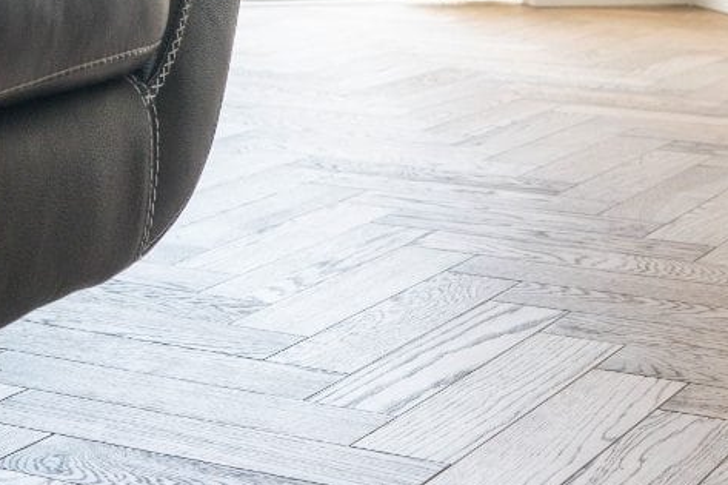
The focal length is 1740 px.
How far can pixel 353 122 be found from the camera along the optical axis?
2.71 metres

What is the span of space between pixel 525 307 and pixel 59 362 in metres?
0.46

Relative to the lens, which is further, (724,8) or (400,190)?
(724,8)

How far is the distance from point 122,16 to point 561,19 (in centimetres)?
293

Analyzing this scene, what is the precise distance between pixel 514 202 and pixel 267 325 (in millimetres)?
590

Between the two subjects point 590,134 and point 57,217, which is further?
point 590,134

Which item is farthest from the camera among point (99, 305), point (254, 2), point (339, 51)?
point (254, 2)

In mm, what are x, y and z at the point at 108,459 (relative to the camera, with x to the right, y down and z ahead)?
(-193, 164, 1305)

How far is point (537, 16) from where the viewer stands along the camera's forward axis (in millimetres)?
4045

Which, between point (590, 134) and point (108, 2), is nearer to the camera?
point (108, 2)

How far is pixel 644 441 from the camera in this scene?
1336 mm

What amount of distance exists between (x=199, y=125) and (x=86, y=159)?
0.15 meters

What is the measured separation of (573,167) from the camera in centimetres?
236

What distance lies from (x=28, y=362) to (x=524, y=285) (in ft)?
1.71

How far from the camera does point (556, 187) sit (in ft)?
7.33

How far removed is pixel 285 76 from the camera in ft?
10.5

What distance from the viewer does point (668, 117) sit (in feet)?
8.93

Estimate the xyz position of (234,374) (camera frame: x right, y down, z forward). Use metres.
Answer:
(-0.11, 0.11, 1.51)

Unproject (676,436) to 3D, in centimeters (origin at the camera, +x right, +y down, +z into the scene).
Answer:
(24, 15, 135)

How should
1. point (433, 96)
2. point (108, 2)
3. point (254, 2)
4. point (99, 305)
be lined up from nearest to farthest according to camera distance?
point (108, 2), point (99, 305), point (433, 96), point (254, 2)

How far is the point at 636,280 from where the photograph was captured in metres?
1.80

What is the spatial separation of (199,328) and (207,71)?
0.42 m

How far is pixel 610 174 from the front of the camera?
231 centimetres
